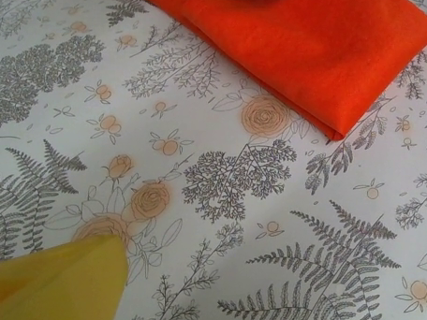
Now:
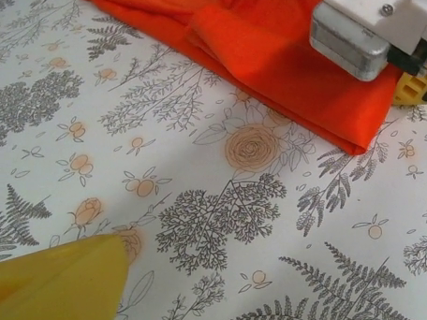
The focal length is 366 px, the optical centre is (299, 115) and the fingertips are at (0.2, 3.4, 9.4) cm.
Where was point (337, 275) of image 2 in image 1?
[339, 227]
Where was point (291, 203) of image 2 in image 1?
[301, 166]
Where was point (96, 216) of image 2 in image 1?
[128, 171]
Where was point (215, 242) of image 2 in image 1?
[235, 197]
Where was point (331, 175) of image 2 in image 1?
[336, 143]
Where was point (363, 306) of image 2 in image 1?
[360, 252]
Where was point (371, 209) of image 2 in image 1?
[370, 174]
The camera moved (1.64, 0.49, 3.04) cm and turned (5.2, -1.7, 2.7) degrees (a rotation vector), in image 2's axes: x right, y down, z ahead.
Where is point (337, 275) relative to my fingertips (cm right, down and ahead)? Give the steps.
Same point in image 1: (339, 227)
Lens distortion: small
Without the rotation = (339, 227) rotated by (-5.2, 1.7, -2.7) degrees = (358, 263)
Parallax in x = 358 - 337 = 21 px
Pixels from centre = 358 - 299 = 59 px
Depth = (focal length * move right - pixels from centre * move ahead) / parallax = (366 * 1.64 - 59 * 3.04) / 21 = (600.24 - 179.36) / 21 = 420.88 / 21 = 20.0 cm
Right of the camera = (x - centre x) * depth / focal length = (337 - 299) * 20.0 / 366 = 2.1 cm
Down from the camera = (y - centre y) * depth / focal length = (275 - 115) * 20.0 / 366 = 8.7 cm
From the fingertips = (right, down, depth) - fingertips = (2.1, 8.7, 20.0) - (0.2, 3.4, 9.4) = (1.9, 5.3, 10.6) cm
Between the fingers? no
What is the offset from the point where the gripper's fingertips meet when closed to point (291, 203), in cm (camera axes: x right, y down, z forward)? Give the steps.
Same point in image 1: (301, 166)
Lens distortion: small
Without the rotation = (301, 166) rotated by (-5.2, 1.7, -2.7) degrees = (315, 200)
Parallax in x = 315 - 291 = 24 px
Pixels from centre = 315 - 299 = 16 px
Depth = (focal length * move right - pixels from centre * move ahead) / parallax = (366 * 1.64 - 16 * 3.04) / 24 = (600.24 - 48.64) / 24 = 551.6 / 24 = 23.0 cm
Right of the camera = (x - centre x) * depth / focal length = (291 - 299) * 23.0 / 366 = -0.5 cm
Down from the camera = (y - centre y) * depth / focal length = (203 - 115) * 23.0 / 366 = 5.5 cm
From the fingertips = (right, down, depth) - fingertips = (-0.5, 5.5, 23.0) - (0.2, 3.4, 9.4) = (-0.7, 2.1, 13.6) cm
Between the fingers? no
